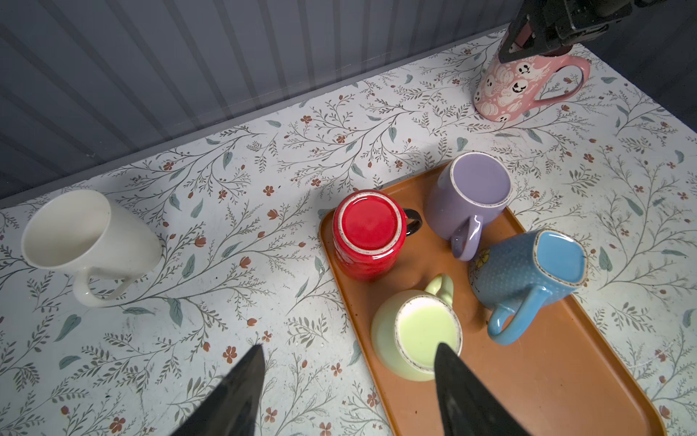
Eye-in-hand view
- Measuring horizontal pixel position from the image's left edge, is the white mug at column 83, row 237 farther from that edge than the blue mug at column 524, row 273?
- no
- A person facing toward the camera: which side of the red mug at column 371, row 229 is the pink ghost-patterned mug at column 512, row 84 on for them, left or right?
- left
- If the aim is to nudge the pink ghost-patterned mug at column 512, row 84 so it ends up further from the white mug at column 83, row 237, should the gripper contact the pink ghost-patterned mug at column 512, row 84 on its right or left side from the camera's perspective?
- left
